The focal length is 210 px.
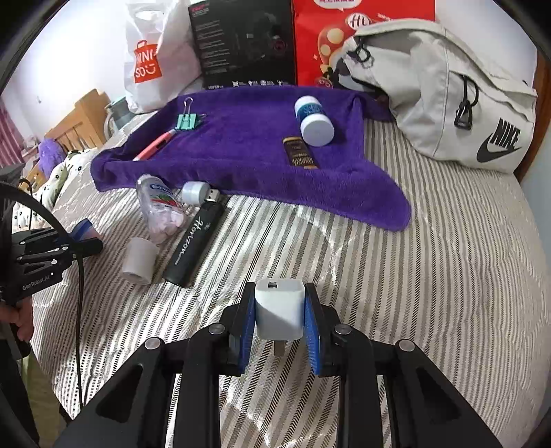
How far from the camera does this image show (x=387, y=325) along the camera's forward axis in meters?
0.122

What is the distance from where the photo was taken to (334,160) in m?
0.206

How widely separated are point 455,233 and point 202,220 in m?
0.237

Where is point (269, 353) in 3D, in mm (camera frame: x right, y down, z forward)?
(-7, 76, 120)

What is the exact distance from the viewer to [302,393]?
104 millimetres

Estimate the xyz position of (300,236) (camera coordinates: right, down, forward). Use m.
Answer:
(0.016, 0.001, 0.166)

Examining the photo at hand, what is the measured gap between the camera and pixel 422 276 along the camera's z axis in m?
0.137

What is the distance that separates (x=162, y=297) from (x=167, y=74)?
0.440 m

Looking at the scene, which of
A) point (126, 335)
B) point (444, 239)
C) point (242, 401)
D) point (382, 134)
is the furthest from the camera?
point (382, 134)

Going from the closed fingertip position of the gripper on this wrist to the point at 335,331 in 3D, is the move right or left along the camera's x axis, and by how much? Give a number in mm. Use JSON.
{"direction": "right", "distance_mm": 21}

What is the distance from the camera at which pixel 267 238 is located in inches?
6.60

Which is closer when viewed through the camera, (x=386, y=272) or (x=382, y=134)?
(x=386, y=272)

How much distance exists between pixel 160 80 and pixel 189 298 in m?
0.450

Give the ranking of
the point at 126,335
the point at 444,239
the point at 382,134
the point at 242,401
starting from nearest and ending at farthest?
1. the point at 242,401
2. the point at 126,335
3. the point at 444,239
4. the point at 382,134

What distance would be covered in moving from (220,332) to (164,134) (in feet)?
1.021

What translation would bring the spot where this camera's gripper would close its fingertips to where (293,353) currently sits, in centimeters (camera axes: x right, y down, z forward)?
(0.7, 3.9, -1.0)

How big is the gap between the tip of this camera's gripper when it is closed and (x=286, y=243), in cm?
4.6

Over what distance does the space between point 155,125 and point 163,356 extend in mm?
357

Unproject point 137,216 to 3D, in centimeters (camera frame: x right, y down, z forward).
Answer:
(-15.9, -2.0, 19.7)

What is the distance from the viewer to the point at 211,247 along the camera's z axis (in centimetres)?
16.7

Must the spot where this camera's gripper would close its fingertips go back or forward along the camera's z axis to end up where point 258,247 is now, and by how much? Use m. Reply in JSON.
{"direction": "forward", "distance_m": 0.035}

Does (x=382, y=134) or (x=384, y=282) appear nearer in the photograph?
(x=384, y=282)

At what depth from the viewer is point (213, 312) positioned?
0.137 metres

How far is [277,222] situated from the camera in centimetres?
17.5

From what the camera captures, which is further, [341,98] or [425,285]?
[341,98]

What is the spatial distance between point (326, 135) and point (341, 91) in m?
0.112

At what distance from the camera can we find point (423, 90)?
15.5cm
